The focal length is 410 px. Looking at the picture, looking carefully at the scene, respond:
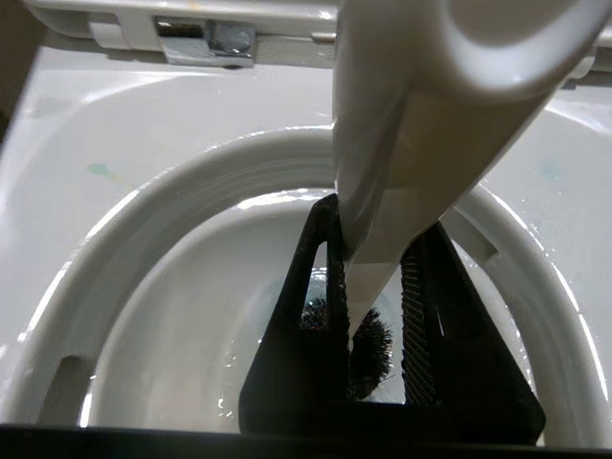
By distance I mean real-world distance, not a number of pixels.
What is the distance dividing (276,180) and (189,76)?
88 mm

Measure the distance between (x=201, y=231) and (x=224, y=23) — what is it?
0.457 ft

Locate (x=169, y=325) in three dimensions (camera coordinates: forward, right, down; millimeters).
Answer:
(305, -99, 70)

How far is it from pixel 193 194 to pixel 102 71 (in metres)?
0.098

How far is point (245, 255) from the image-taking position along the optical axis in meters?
0.332

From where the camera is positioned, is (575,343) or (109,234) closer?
(575,343)

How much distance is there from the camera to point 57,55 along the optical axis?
279mm

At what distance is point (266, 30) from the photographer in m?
0.247

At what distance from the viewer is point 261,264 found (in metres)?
0.345

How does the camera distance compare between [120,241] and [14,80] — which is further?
[14,80]

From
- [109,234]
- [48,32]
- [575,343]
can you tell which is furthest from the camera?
[48,32]

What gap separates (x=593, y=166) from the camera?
0.245m

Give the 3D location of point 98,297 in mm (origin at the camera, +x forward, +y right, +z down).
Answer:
(250, -123, 40)

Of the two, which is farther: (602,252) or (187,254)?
(187,254)

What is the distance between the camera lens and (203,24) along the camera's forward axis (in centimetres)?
25.0

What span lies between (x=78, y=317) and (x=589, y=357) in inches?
11.04

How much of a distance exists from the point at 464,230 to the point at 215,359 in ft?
0.716

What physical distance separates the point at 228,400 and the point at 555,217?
0.275 meters

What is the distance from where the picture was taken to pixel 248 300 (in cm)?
35.5

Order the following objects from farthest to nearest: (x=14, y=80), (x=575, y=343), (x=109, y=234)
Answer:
(x=14, y=80), (x=109, y=234), (x=575, y=343)

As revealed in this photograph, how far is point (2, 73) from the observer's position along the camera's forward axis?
1.979 feet

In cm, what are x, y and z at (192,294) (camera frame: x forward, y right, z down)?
(31.5, -8.5, 4.9)

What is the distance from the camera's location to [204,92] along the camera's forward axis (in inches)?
10.45
